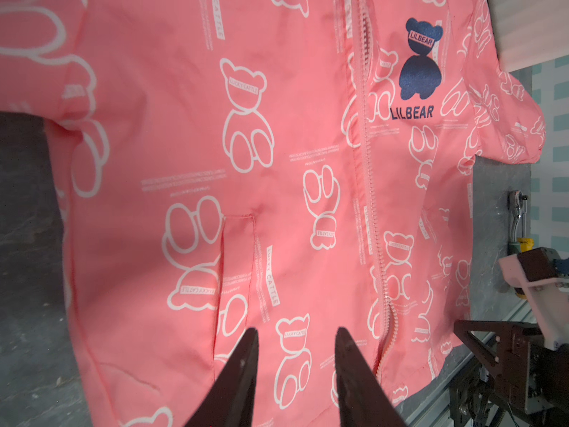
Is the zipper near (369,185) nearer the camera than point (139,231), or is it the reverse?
point (139,231)

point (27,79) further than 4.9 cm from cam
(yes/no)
Yes.

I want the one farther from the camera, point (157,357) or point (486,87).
point (486,87)

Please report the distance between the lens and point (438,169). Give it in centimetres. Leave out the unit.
26.4

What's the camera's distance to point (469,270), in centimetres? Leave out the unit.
31.6

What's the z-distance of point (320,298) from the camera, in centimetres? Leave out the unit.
19.0

